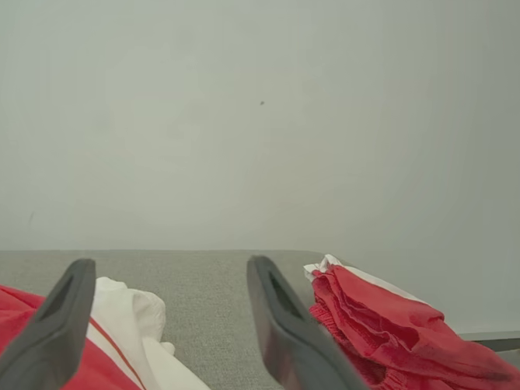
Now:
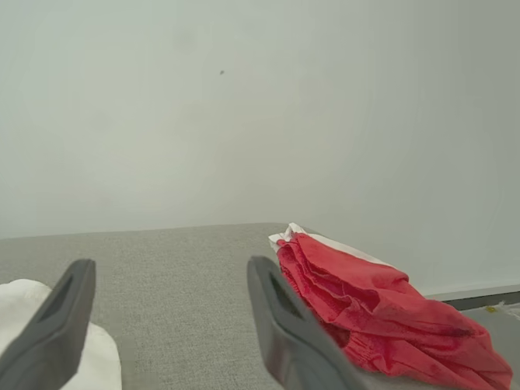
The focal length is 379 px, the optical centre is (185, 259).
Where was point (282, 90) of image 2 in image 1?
[320, 122]
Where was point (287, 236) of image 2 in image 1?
[322, 267]
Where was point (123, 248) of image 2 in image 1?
[159, 268]
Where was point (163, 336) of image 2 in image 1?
[198, 358]
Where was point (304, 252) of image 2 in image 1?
[340, 285]
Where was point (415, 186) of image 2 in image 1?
[450, 222]
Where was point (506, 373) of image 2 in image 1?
out of view
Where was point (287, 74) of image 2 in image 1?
[325, 108]
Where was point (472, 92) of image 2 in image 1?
[512, 132]
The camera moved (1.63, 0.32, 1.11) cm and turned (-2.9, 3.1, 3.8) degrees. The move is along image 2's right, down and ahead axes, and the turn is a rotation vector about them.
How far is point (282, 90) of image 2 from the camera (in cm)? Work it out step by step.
Match in image 1: (320, 122)
Lens distortion: small
With the camera's turn undone = (320, 122) rotated by (2.9, -3.1, -3.8) degrees = (290, 94)
Shift in x = 290 - 282 = 8 px, too small to triangulate
Depth ~ 62.2 cm
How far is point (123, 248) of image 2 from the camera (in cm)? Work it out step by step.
Match in image 1: (159, 268)
Lens distortion: small
With the camera's turn undone = (159, 268) rotated by (2.9, -3.1, -3.8) degrees = (138, 251)
Shift in x = 138 - 123 = 15 px
Pixels from centre = 138 - 185 = -47 px
Depth = (focal length * move right - pixels from centre * move ahead) / shift = (379 * 1.63 - (-47) * 1.11) / 15 = (617.77 - (-52.17)) / 15 = 669.94 / 15 = 44.7 cm
